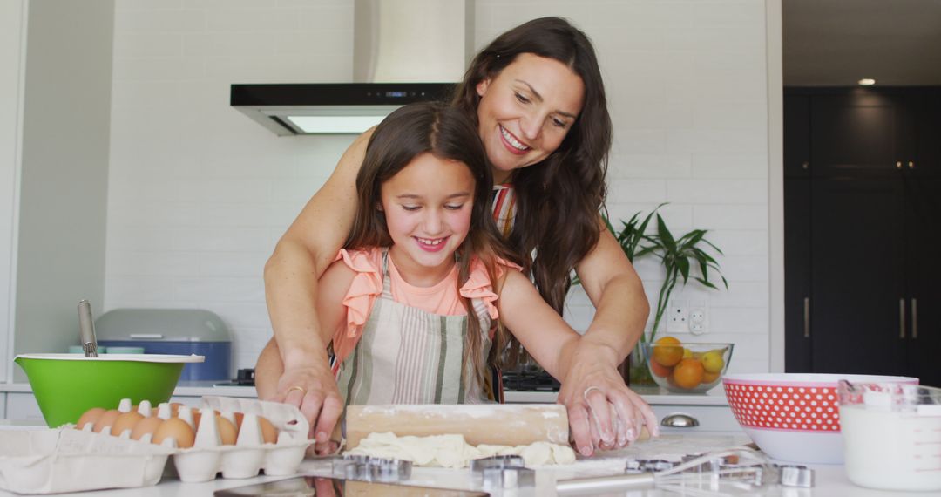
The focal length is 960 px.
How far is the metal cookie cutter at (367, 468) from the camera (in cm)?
85.7
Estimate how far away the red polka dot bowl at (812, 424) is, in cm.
104.1
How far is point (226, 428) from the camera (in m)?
0.86
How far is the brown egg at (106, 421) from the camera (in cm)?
88.4
